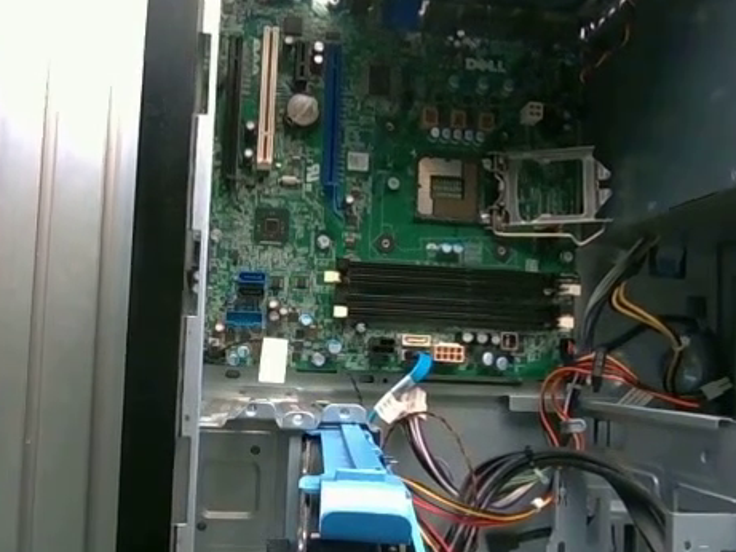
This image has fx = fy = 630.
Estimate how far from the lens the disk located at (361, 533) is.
120 millimeters
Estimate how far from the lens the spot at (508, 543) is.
402 millimeters
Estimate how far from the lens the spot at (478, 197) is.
414 millimeters
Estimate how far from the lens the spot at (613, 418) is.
361 millimeters
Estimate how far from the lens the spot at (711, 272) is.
444 millimeters
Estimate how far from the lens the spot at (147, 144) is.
223 millimeters
